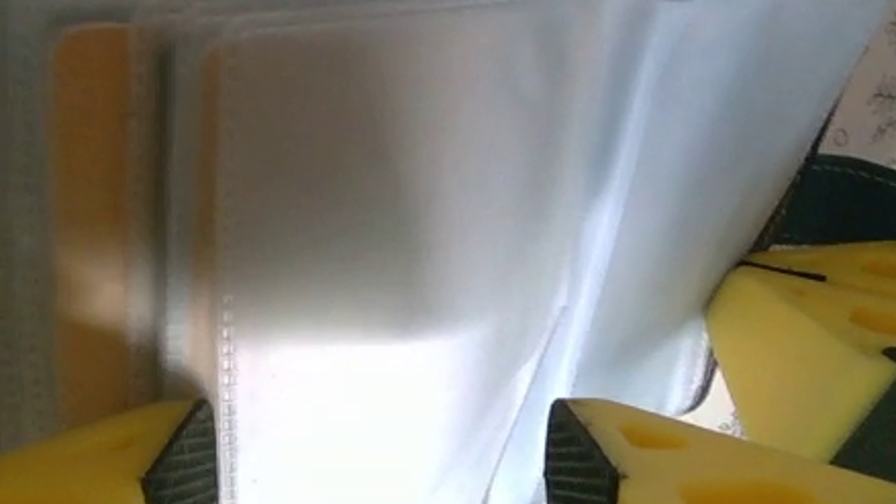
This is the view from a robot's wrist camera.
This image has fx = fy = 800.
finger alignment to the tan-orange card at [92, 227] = 3.1 centimeters to the left; 2.7 centimeters up
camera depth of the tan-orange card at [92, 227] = 8.4 centimeters
